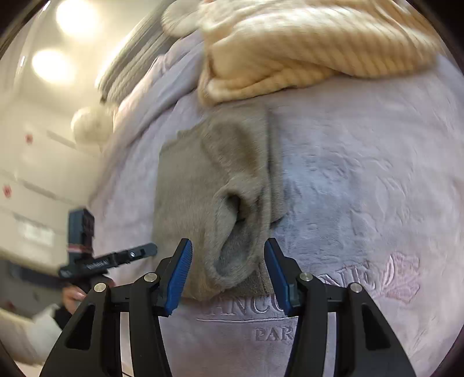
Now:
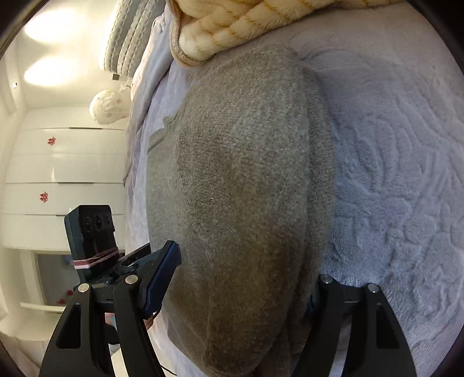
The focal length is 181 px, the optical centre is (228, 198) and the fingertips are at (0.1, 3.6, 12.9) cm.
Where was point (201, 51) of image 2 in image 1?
[222, 97]
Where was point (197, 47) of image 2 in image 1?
[220, 94]
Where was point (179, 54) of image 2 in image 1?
[205, 94]
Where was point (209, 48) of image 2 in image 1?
[227, 97]
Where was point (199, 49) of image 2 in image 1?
[221, 96]
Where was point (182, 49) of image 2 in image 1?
[208, 92]
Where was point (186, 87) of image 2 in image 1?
[197, 117]
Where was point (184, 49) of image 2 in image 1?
[210, 93]
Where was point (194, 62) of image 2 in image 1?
[212, 102]
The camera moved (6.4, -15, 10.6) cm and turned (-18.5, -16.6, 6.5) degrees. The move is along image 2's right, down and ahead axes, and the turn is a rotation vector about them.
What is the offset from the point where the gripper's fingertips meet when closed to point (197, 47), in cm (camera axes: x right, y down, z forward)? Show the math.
Same point in image 1: (220, 94)
Lens distortion: too large to triangulate
Depth ≈ 14.6 cm
Right of the camera ≈ -3.5 cm
Down from the camera ≈ -16.9 cm
Offset = (right, down, depth) - fingertips = (-3.5, -16.9, 14.6) - (0.1, 3.6, 12.9) = (-3.6, -20.5, 1.7) cm
Is that point where the fingertips would close? no
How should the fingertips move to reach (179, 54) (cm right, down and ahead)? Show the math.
Same point in image 1: (205, 94)
Lens distortion: too large to triangulate
Depth ≈ 16.6 cm
Right of the camera ≈ -6.2 cm
Down from the camera ≈ -18.2 cm
Offset = (right, down, depth) - fingertips = (-6.2, -18.2, 16.6) - (0.1, 3.6, 12.9) = (-6.3, -21.8, 3.7) cm
Is that point where the fingertips would close? no
